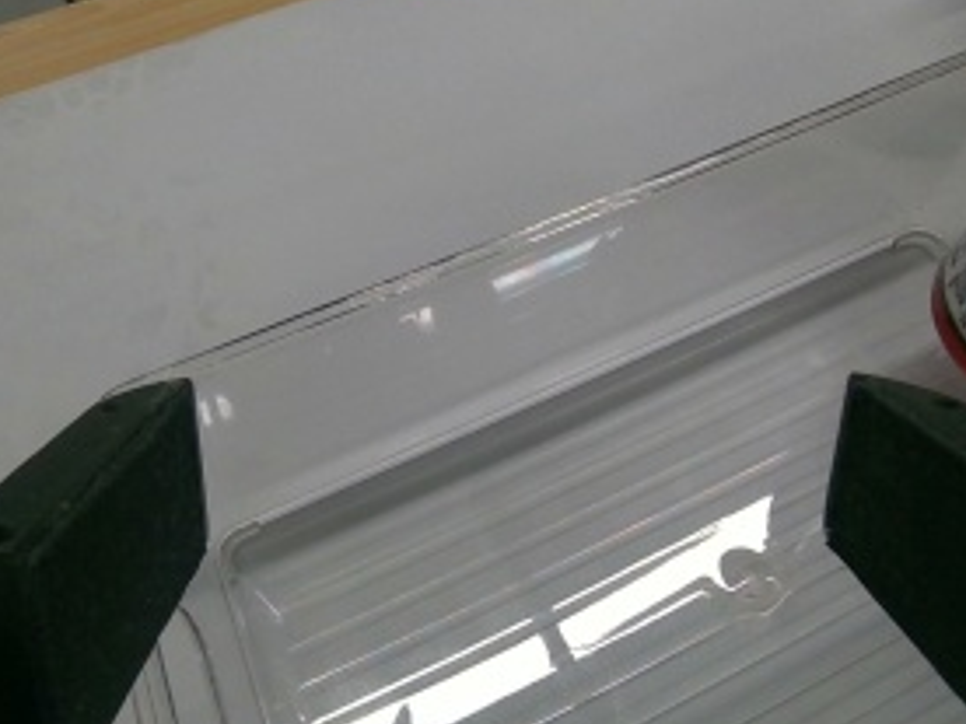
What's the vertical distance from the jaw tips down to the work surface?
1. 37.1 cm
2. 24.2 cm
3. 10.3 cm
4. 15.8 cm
3. 10.3 cm

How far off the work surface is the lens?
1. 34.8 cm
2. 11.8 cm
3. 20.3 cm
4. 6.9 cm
3. 20.3 cm

